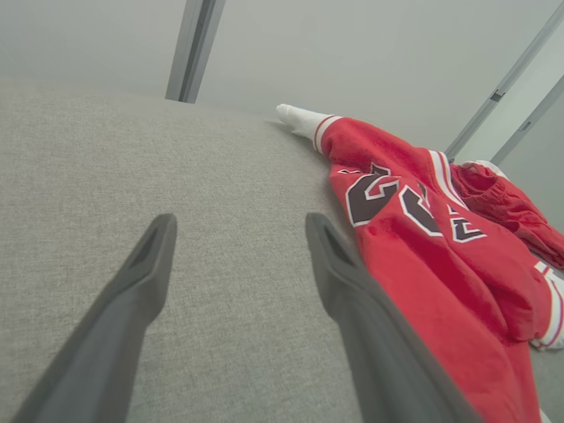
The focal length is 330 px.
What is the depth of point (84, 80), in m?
0.592
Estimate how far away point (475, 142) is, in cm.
105.7
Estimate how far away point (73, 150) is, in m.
0.227
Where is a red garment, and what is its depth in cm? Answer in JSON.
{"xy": [450, 265], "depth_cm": 22.0}
